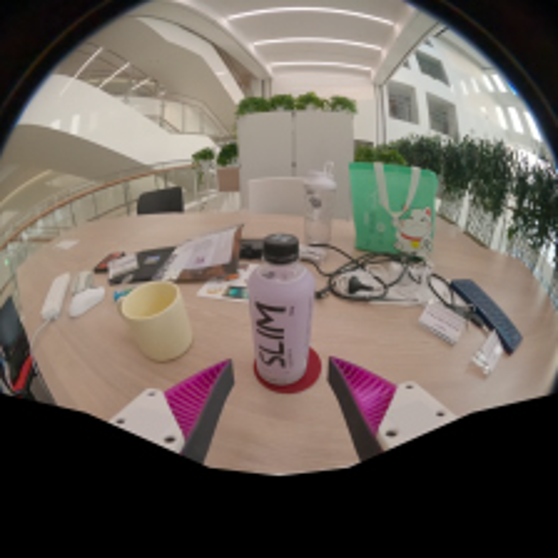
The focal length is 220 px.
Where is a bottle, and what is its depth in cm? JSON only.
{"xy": [282, 290], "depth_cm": 17.8}
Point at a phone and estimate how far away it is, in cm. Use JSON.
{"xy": [240, 292], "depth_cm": 42.3}
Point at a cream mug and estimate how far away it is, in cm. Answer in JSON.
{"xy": [155, 317], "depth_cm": 23.3}
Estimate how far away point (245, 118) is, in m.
2.401
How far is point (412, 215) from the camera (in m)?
0.485
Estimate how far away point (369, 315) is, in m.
0.359
